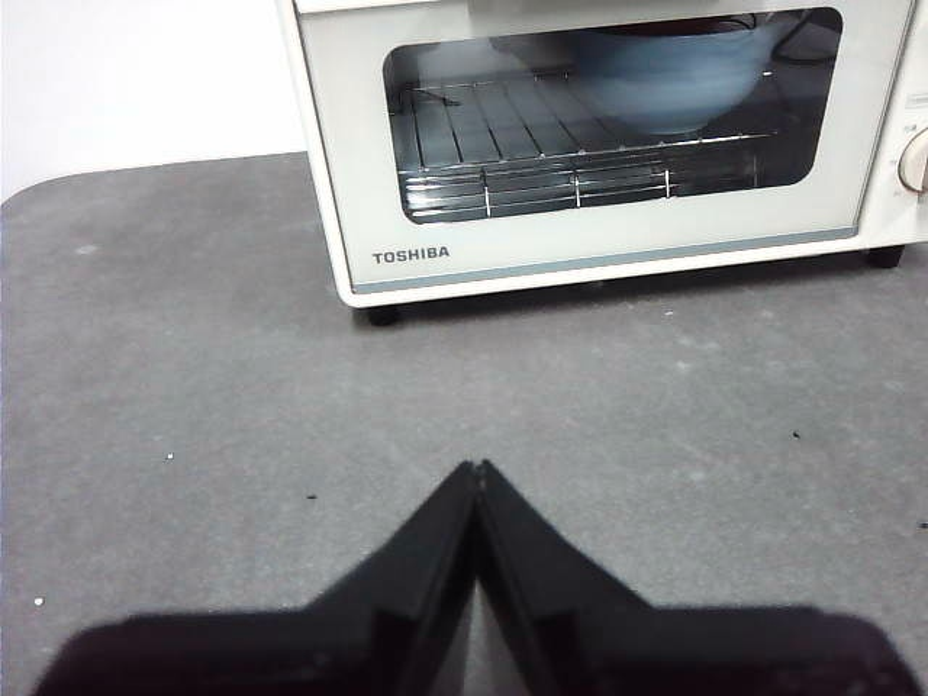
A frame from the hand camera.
How far to go forward till I'm level with the blue bowl at column 669, row 76?
Options: 78.0 centimetres | 140.3 centimetres | 24.1 centimetres | 43.3 centimetres

24.1 centimetres

To get my fingers lined up with the blue bowl at column 669, row 76, which way and how far do I move sideways?
Options: left by 9.3 centimetres | right by 9.3 centimetres

right by 9.3 centimetres

In the gripper frame, what's the up/down move from the current aim to the blue bowl at column 669, row 76?
Options: down by 8.3 centimetres | up by 8.3 centimetres

up by 8.3 centimetres

